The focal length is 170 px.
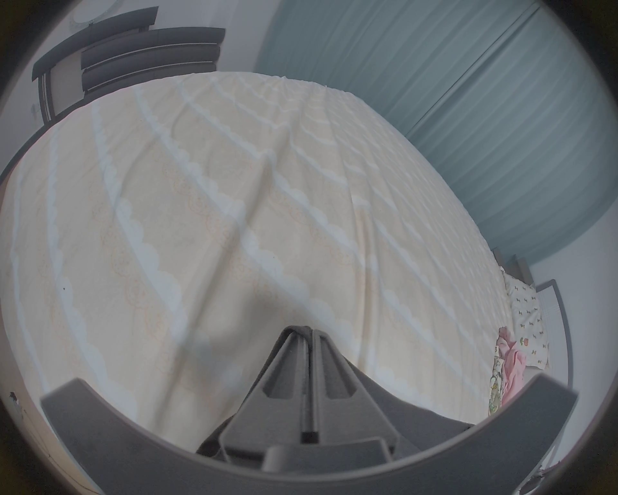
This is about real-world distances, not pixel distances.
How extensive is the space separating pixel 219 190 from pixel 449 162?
4.848ft

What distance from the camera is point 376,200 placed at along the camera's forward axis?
0.247 meters

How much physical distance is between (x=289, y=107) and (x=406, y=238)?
0.341 metres

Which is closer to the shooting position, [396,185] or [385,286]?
[385,286]

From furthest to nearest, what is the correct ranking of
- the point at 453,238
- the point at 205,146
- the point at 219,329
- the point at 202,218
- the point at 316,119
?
1. the point at 453,238
2. the point at 316,119
3. the point at 205,146
4. the point at 202,218
5. the point at 219,329

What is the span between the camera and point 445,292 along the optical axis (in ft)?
0.784

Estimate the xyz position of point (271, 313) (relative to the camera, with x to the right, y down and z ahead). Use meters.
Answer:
(-0.026, 0.047, 0.116)

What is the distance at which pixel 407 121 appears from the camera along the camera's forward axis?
2.997 feet

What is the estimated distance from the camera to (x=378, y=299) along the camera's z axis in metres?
0.161

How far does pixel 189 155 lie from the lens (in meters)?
0.144

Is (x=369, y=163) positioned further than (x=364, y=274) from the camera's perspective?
Yes

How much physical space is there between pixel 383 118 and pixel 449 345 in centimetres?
109.9

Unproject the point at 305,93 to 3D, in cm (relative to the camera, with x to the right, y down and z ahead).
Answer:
(-0.5, -44.2, 37.2)

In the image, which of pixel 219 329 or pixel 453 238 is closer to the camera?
pixel 219 329

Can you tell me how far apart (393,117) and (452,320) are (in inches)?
54.04

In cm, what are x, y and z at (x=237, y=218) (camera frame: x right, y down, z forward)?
(-5.7, -2.4, 13.0)

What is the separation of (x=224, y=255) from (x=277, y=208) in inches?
2.72

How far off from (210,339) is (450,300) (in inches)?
13.97

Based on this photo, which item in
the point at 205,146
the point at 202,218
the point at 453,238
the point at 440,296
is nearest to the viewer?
the point at 202,218

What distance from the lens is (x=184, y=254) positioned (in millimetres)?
106

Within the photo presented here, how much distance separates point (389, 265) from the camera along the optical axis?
0.196 m

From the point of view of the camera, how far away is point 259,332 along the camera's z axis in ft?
0.350

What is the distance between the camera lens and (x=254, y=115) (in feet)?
0.743
